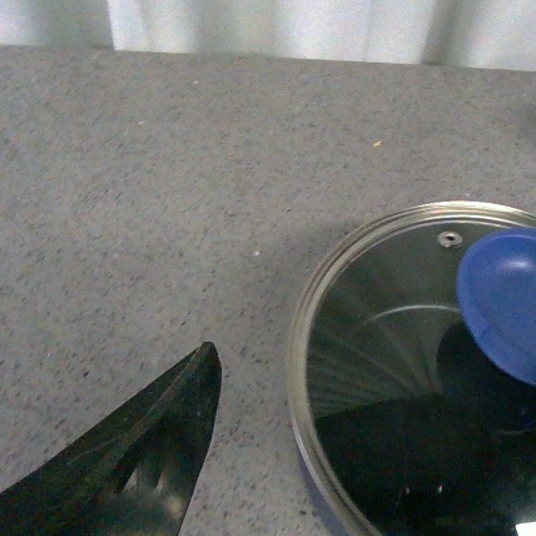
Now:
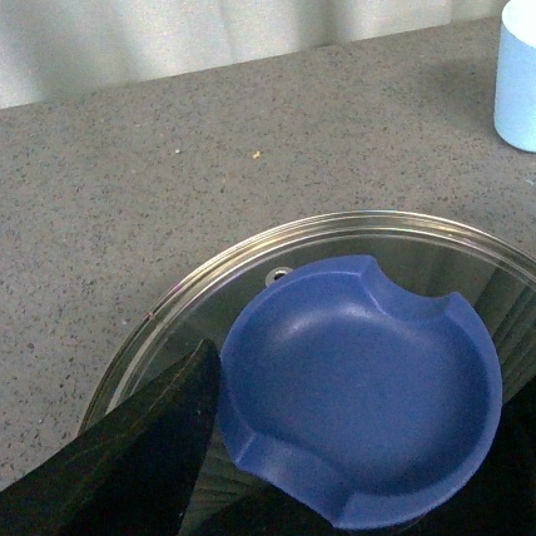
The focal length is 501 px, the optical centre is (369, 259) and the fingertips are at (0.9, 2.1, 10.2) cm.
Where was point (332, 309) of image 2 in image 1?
[524, 263]
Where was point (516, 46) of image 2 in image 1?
out of view
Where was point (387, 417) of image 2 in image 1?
out of view
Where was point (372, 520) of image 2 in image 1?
out of view
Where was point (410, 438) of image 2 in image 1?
out of view
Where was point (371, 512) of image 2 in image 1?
out of view
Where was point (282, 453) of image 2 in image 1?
[499, 342]
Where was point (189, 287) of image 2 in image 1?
[366, 232]
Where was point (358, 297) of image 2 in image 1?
out of view
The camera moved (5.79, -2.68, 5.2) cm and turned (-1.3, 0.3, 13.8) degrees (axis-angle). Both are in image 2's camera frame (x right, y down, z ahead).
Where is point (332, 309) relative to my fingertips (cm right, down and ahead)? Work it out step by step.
Same point in image 1: (524, 263)
Lens distortion: small
With the camera's turn undone = (524, 263) rotated by (1.3, -0.3, -13.8) degrees = (516, 215)
Parallax in x = 516 - 332 = 184 px
Pixels from centre = 516 - 369 = 147 px
Depth = (focal length * move right - pixels from centre * move ahead) / parallax = (501 * 5.79 - 147 * 5.2) / 184 = (2900.79 - 764.4) / 184 = 2136.39 / 184 = 11.6 cm
Right of the camera = (x - centre x) * depth / focal length = (332 - 369) * 11.6 / 501 = -0.9 cm
Down from the camera = (y - centre y) * depth / focal length = (309 - 259) * 11.6 / 501 = 1.2 cm
Offset = (right, down, depth) - fingertips = (-0.9, 1.2, 11.6) - (0.9, 2.1, 10.2) = (-1.8, -0.9, 1.4) cm
Between the fingers? no
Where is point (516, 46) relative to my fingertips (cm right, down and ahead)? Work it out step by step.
Same point in image 1: out of view, so can't triangulate
Depth by eye: about 29.2 cm
Right of the camera = (x - centre x) * depth / focal length = (516 - 369) * 29.2 / 501 = 8.6 cm
Down from the camera = (y - centre y) * depth / focal length = (46 - 259) * 29.2 / 501 = -12.4 cm
Offset = (right, down, depth) - fingertips = (8.6, -12.4, 29.2) - (0.9, 2.1, 10.2) = (7.7, -14.5, 19.0) cm
Between the fingers? no
